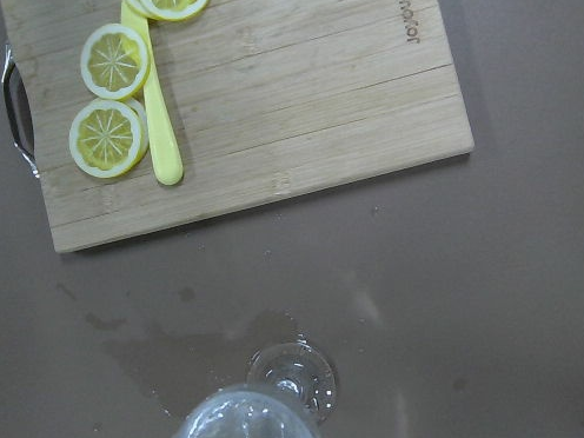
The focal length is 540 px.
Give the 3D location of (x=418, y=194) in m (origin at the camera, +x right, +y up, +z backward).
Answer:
(0.096, 0.018, -0.408)

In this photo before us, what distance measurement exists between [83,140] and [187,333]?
169mm

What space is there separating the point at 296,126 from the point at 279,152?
0.02m

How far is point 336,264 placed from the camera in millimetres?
416

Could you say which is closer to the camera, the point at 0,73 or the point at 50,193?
the point at 50,193

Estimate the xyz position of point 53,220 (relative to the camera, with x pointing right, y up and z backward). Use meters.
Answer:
(-0.186, -0.002, -0.435)

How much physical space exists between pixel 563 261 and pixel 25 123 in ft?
1.43

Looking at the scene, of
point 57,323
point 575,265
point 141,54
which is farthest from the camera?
point 57,323

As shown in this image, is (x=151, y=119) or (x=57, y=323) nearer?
(x=151, y=119)

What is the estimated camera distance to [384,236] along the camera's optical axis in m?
0.41

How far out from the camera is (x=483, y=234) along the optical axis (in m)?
0.40

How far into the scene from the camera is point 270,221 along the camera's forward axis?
0.42 metres

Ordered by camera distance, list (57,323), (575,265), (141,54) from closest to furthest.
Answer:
(575,265)
(141,54)
(57,323)

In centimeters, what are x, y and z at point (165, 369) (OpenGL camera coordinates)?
(-10.0, -11.9, -43.4)

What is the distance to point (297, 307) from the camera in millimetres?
419

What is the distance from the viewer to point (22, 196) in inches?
18.06

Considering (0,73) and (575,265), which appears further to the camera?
(0,73)

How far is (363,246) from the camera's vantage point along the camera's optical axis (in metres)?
0.41

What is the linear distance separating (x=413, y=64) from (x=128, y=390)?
33.5 cm

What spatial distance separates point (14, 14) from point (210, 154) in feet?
0.64

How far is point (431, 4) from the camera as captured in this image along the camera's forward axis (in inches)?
15.56

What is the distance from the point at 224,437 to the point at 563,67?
0.35 meters

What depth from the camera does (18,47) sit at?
445 millimetres
